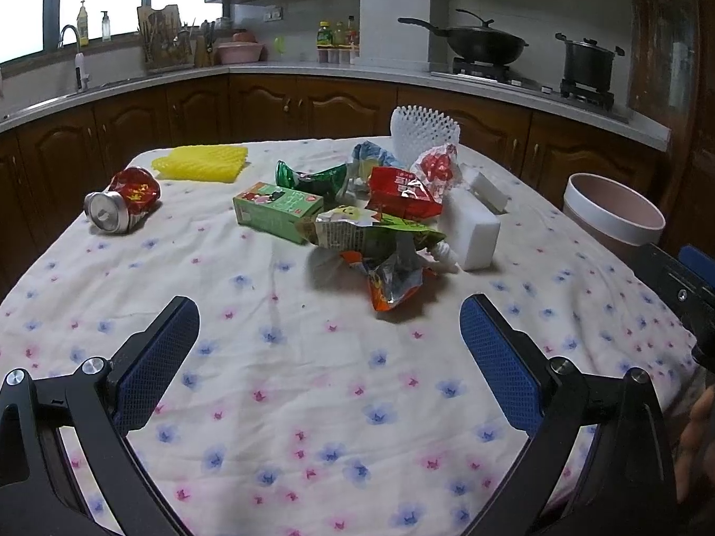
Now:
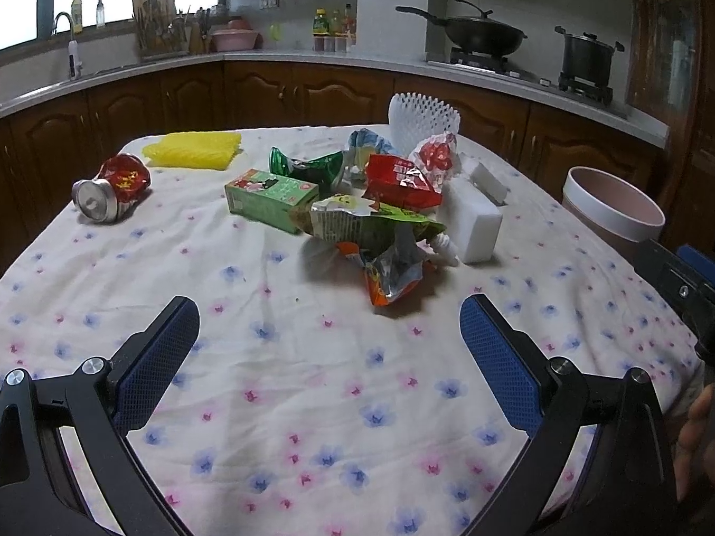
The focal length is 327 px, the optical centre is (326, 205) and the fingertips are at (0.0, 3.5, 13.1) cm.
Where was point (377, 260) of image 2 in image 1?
[379, 267]
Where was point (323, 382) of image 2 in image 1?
[327, 382]
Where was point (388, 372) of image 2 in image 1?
[390, 373]
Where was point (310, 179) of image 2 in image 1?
[315, 191]
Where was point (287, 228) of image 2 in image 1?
[294, 238]
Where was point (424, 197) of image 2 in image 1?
[425, 207]
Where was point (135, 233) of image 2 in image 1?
[147, 244]
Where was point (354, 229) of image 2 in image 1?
[357, 239]
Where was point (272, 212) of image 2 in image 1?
[279, 223]
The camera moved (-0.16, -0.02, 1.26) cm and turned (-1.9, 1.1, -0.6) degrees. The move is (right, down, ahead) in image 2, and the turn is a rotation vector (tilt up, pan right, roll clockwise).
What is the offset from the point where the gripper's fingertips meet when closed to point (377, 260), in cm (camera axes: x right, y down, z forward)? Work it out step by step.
Same point in image 1: (379, 267)
Lens distortion: small
Without the rotation = (379, 267) rotated by (1.9, -1.1, 0.6) degrees = (372, 256)
Shift in x = 372 - 377 = -5 px, too small to triangulate
Estimated depth ≈ 23.0 cm
Right of the camera = (x - centre x) × depth / focal length = (377 - 326) × 23.0 / 327 = 3.6 cm
Down from the camera = (y - centre y) × depth / focal length = (260 - 205) × 23.0 / 327 = 3.9 cm
From the fingertips = (right, down, depth) - fingertips = (3.6, 3.9, 23.0) - (0.0, 3.5, 13.1) = (3.6, 0.4, 9.9) cm
If I closed now, would that point be between the fingertips? no
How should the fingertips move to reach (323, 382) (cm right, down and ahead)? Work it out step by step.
Same point in image 1: (327, 382)
Lens distortion: too large to triangulate
Estimated depth ≈ 17.0 cm
Right of the camera ≈ -0.2 cm
Down from the camera ≈ 10.3 cm
From the fingertips = (right, down, depth) - fingertips = (-0.2, 10.3, 17.0) - (0.0, 3.5, 13.1) = (-0.2, 6.8, 3.9) cm
If I closed now, would that point be between the fingertips? no
